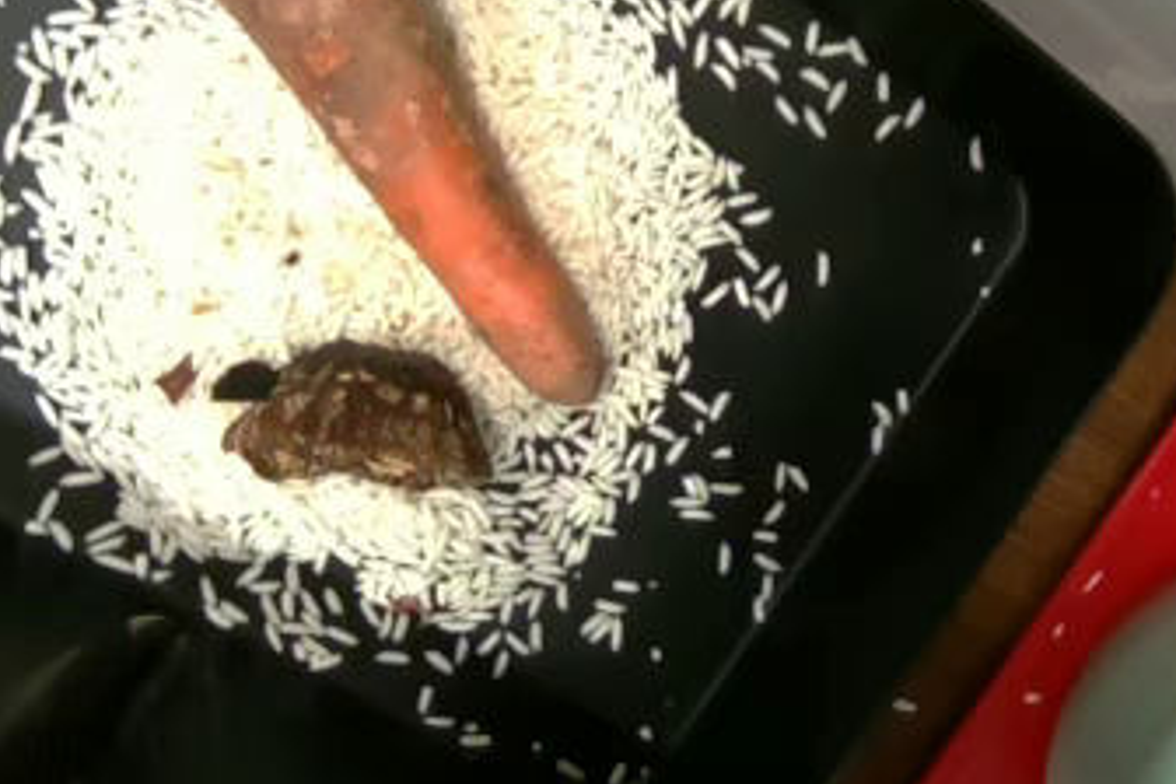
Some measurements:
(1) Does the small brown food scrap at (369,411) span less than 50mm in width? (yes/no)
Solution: yes
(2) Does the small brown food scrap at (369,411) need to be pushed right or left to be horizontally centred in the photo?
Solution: right
